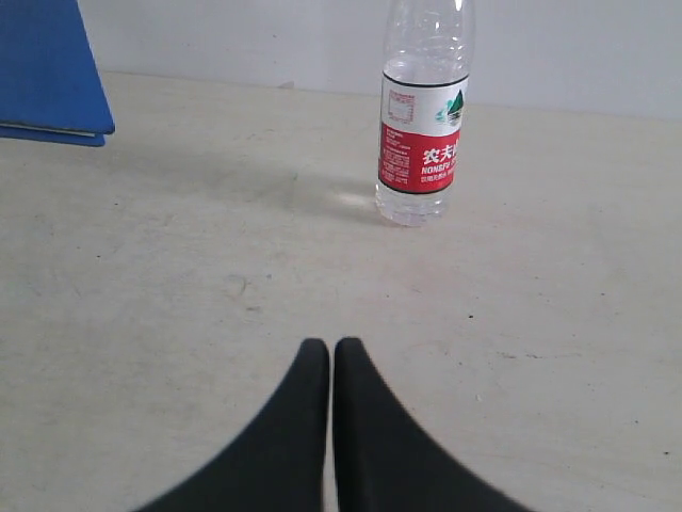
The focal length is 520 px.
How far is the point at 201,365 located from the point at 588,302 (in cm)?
26.5

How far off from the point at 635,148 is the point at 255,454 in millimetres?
591

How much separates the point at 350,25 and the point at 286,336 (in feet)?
1.381

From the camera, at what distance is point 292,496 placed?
0.202 feet

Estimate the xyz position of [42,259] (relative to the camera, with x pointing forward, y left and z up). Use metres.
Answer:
(0.407, 0.228, -0.019)

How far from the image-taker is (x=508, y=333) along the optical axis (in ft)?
1.137

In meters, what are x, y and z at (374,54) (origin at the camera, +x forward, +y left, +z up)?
(0.636, -0.042, 0.216)

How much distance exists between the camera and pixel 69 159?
534 mm

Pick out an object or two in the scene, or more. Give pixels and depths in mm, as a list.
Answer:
- red-and-white label [423,139]: 389 mm

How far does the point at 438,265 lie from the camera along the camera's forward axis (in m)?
0.402

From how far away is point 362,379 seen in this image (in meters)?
0.096

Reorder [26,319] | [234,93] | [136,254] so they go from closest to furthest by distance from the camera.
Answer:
[26,319] → [136,254] → [234,93]

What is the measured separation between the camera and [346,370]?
99 millimetres

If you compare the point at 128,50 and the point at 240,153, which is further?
the point at 128,50

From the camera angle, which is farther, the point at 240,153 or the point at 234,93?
the point at 234,93

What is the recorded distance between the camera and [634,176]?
508 mm

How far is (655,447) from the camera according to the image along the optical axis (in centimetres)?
28.2

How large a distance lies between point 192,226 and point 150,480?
22.0 centimetres
